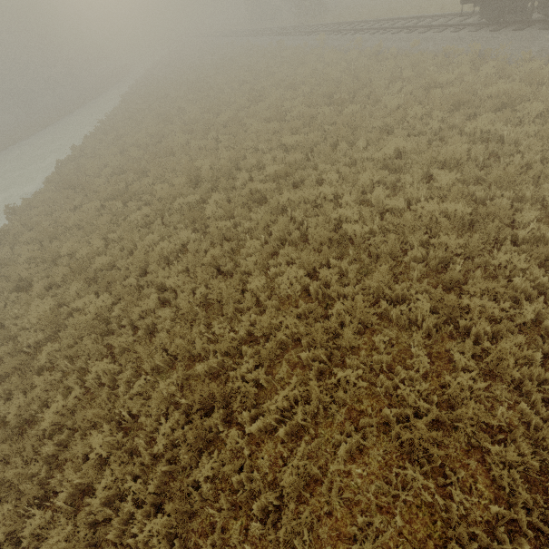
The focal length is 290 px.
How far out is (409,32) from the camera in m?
15.8

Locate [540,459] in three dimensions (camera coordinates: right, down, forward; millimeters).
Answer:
(3395, 2366, 3644)

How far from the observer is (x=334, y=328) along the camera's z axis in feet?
17.7

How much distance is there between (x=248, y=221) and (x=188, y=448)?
585 centimetres

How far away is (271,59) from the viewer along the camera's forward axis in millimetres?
22334

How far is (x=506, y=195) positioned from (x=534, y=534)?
6.17m

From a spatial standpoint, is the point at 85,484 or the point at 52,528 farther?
the point at 85,484

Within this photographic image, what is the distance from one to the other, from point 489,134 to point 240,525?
1135cm

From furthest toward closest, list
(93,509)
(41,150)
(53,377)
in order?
1. (41,150)
2. (53,377)
3. (93,509)

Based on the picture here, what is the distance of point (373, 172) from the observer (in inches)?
329

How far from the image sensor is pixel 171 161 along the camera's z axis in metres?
13.4

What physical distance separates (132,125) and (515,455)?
85.6 feet

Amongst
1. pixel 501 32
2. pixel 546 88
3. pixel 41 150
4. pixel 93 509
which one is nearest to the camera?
pixel 93 509

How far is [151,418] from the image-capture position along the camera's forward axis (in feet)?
17.3

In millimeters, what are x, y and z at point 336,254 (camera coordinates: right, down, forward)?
(1456, -462, 6826)

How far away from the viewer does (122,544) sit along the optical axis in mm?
4306

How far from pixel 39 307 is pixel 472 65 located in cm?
1722

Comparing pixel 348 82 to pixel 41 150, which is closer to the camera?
pixel 348 82

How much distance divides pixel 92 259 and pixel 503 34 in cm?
1819

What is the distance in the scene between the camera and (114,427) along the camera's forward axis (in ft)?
17.6

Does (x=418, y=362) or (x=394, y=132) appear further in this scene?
(x=394, y=132)
